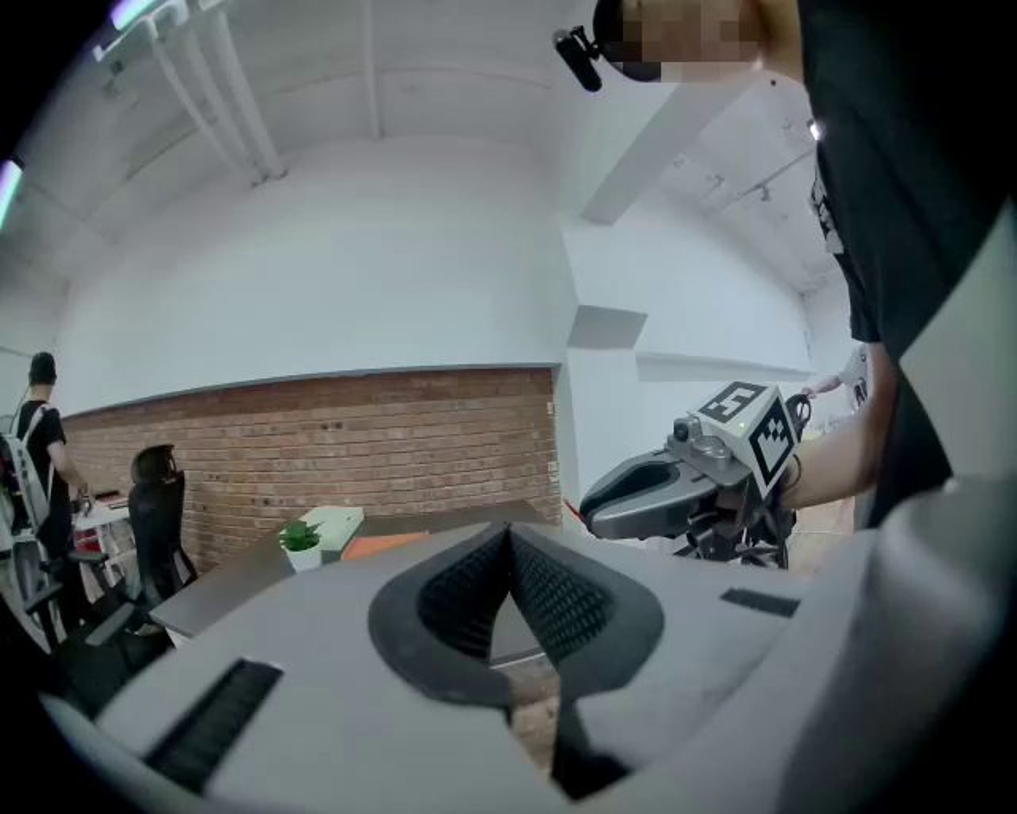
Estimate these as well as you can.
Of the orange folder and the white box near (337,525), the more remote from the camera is the white box.
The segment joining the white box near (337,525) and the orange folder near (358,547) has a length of 0.279 m.
